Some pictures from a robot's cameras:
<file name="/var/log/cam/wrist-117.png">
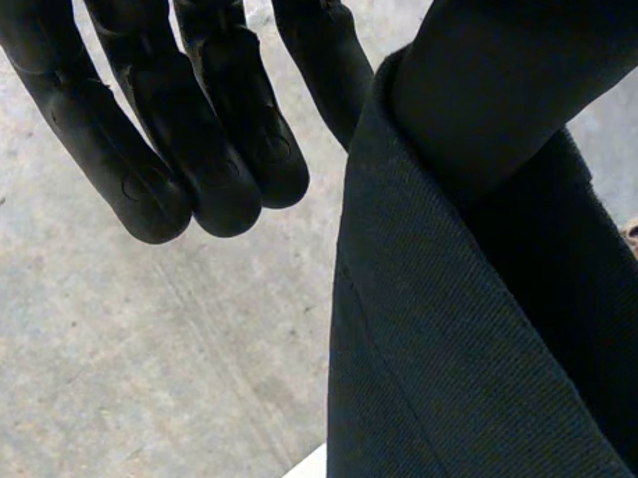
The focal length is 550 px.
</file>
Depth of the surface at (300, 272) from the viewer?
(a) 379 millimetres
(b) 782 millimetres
(b) 782 millimetres
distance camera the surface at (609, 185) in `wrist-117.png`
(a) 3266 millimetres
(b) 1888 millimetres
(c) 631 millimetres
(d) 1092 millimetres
(d) 1092 millimetres
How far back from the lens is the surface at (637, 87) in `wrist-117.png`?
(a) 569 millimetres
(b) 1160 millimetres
(b) 1160 millimetres
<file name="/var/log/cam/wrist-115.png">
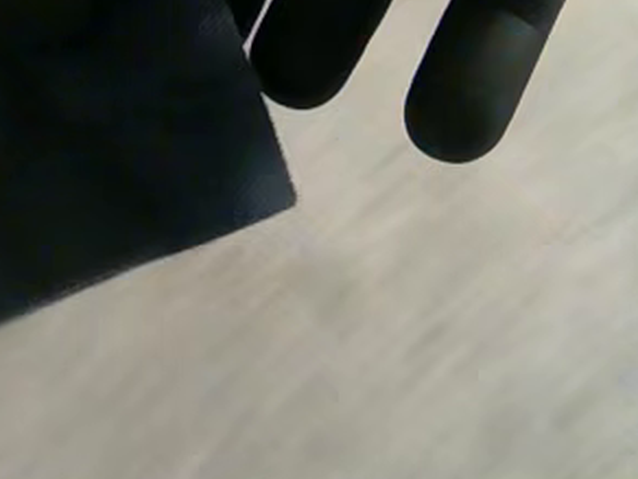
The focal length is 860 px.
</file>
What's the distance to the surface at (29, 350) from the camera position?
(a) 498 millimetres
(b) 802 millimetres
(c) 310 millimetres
(a) 498 millimetres
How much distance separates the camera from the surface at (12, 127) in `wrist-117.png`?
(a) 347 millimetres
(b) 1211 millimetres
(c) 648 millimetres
(c) 648 millimetres
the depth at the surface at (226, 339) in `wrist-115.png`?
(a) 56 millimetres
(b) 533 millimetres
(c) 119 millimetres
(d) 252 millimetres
(b) 533 millimetres
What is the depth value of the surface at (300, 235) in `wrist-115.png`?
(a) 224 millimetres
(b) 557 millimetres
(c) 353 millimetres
(b) 557 millimetres
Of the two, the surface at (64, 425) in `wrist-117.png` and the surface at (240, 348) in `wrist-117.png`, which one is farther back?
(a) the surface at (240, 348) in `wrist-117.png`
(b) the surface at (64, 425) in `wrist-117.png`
(a) the surface at (240, 348) in `wrist-117.png`
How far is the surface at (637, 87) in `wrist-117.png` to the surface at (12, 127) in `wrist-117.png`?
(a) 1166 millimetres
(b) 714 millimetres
(a) 1166 millimetres
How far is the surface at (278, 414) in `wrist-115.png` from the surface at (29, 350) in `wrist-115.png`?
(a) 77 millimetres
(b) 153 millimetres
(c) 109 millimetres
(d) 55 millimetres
(b) 153 millimetres
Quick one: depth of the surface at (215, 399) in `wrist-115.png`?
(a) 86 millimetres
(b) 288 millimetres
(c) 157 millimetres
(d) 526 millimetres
(d) 526 millimetres
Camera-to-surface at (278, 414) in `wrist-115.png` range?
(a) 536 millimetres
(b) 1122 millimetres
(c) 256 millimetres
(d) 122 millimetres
(a) 536 millimetres
